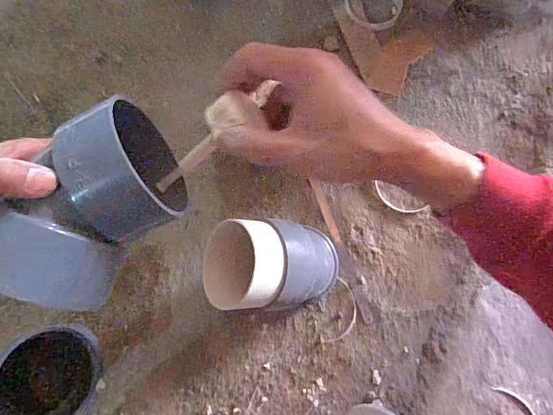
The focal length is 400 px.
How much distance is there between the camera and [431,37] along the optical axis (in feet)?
1.963

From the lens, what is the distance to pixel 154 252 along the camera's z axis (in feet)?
1.795

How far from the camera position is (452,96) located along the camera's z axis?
58.8 cm

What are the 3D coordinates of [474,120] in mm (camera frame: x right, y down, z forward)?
(298, -132, 580)

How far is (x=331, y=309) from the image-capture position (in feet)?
1.741

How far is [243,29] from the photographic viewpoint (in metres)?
0.612

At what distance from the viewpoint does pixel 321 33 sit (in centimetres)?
60.0

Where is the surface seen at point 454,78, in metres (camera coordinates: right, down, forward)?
(0.277, -0.203, 0.592)

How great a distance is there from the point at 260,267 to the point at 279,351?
0.635 ft

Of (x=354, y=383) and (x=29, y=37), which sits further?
(x=29, y=37)

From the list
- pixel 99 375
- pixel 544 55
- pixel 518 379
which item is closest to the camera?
pixel 518 379

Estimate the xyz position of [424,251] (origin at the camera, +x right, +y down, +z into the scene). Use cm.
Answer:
(19.9, 5.7, 53.7)

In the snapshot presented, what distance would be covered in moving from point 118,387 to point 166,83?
426mm

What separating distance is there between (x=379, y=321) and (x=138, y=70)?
51.2 centimetres

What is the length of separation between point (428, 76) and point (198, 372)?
530 mm

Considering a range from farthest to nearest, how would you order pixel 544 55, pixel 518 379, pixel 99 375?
pixel 544 55 → pixel 99 375 → pixel 518 379

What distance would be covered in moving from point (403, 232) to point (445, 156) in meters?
0.335

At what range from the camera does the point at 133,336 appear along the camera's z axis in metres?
0.538

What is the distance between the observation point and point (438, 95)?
1.932ft

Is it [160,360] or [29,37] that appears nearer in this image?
[160,360]

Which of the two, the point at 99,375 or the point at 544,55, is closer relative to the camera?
the point at 99,375

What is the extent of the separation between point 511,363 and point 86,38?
75.5 centimetres

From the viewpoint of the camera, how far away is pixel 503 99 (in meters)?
0.580
